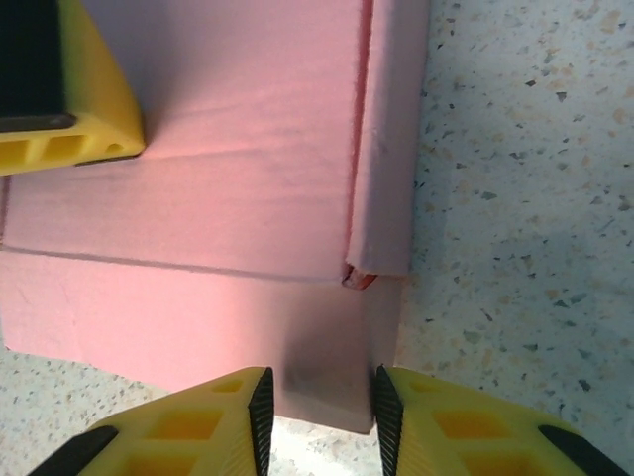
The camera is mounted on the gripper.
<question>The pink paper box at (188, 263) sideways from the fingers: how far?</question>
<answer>3.7 cm left</answer>
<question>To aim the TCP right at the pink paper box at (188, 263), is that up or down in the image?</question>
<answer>up</answer>
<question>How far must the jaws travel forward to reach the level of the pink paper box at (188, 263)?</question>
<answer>2.4 cm</answer>
